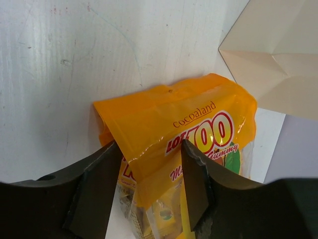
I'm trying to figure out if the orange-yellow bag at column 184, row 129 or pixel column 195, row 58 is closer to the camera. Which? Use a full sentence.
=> Comparing how far the orange-yellow bag at column 184, row 129 and pixel column 195, row 58 are from the camera, the nearer is the orange-yellow bag at column 184, row 129.
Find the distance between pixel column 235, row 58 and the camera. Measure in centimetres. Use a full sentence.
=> The camera sees pixel column 235, row 58 at a depth of 20.9 centimetres.
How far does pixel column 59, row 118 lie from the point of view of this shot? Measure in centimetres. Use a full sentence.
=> Pixel column 59, row 118 has a depth from the camera of 13.9 centimetres.
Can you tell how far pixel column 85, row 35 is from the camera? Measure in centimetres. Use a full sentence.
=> Seen from the camera, pixel column 85, row 35 lies at a depth of 13.3 centimetres.
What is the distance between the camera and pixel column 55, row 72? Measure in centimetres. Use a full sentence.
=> Relative to the camera, pixel column 55, row 72 sits at a depth of 12.9 centimetres.
